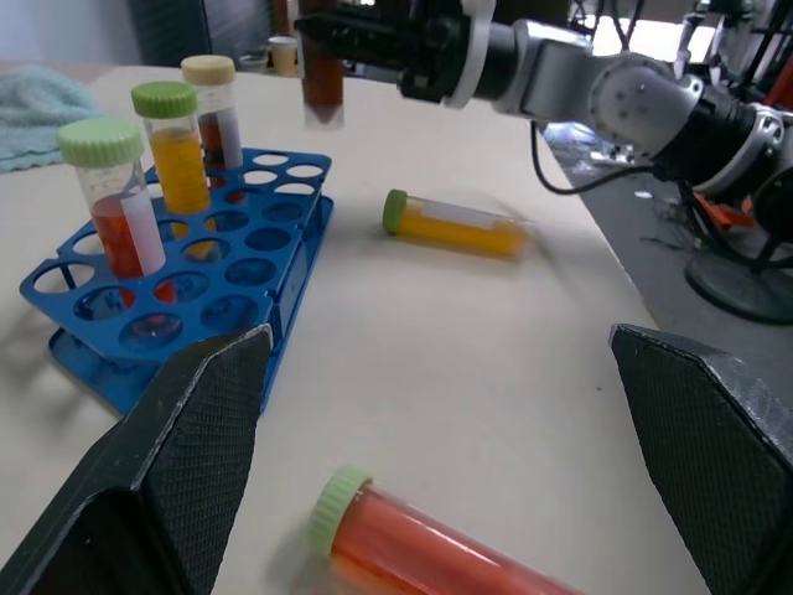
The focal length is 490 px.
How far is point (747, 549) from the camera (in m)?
0.063
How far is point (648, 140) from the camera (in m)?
0.337
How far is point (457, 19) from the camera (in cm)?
30.1
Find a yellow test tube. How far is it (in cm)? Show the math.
Position in the image: (468, 229)
Edges: (384, 209), (524, 244)
Apparent size = sqrt((524 - 384)**2 + (244 - 209)**2) = 144 px
Actual size ~ 11.1 cm
Depth = focal length * actual size / apparent size = 490 * 11.1 / 144 = 37.8 cm
